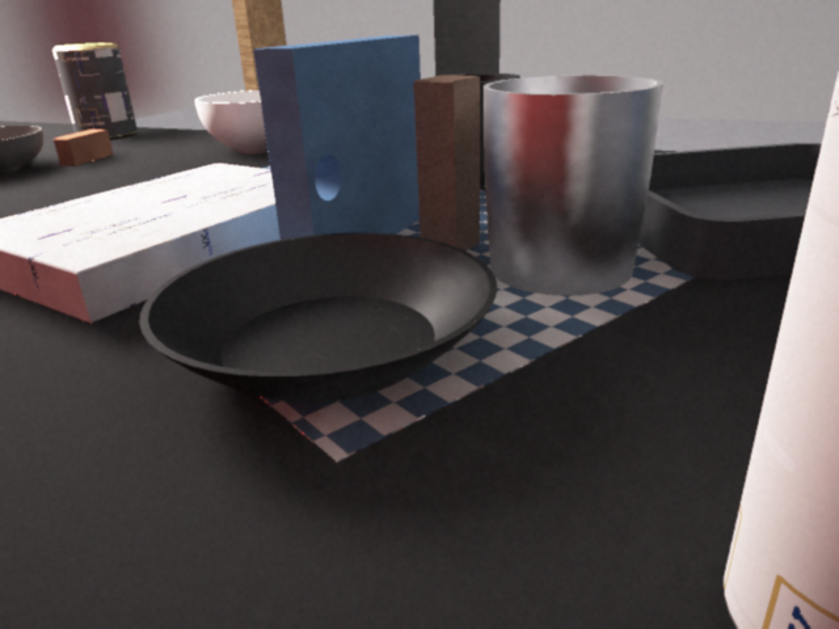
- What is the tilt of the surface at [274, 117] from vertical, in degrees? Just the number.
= 0
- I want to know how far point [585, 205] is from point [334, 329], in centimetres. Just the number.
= 13
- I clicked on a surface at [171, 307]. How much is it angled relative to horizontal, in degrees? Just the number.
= 51
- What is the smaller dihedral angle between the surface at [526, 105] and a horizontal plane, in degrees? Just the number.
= 90
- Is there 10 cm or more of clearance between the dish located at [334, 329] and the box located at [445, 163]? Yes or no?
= No.
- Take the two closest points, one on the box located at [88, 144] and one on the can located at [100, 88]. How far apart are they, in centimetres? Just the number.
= 10
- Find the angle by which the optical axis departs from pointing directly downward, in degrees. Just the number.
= 65
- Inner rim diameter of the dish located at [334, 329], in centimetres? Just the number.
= 14
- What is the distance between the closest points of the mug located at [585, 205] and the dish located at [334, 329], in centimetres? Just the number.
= 3
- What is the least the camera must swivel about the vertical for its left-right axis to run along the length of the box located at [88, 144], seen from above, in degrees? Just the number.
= 73
